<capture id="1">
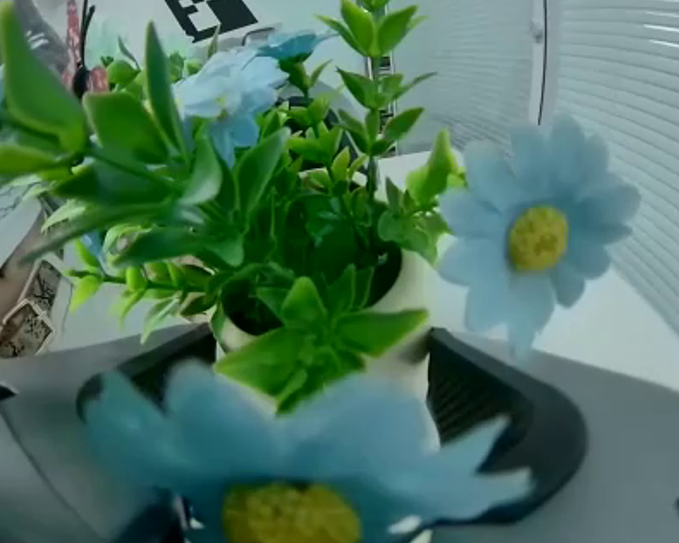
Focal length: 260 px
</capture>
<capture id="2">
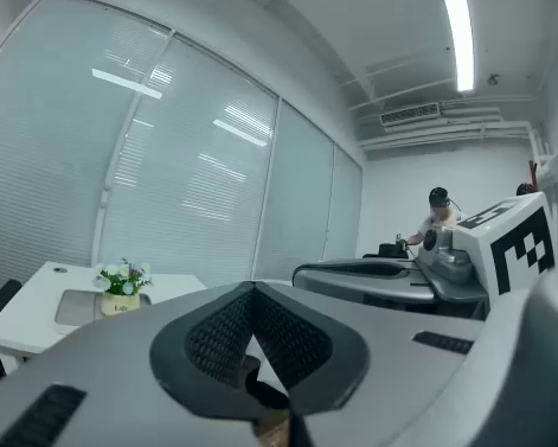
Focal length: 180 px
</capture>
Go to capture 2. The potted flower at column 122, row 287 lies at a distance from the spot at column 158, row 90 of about 1133 mm.
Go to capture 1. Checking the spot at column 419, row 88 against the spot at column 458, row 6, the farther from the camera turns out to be the spot at column 419, row 88.
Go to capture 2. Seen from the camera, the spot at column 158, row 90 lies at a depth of 771 mm.
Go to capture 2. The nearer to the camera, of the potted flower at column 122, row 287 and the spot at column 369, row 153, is the potted flower at column 122, row 287.
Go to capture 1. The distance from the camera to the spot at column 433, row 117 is 950 mm.
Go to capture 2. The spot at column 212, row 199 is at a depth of 1164 mm.
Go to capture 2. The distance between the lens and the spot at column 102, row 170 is 653 mm.
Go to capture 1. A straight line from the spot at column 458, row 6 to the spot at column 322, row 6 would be 1785 mm long.
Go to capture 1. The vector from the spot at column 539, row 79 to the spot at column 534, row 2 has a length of 172 mm.
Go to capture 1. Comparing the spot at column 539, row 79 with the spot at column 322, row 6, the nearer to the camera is the spot at column 539, row 79.
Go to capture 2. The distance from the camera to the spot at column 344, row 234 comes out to 2608 mm.
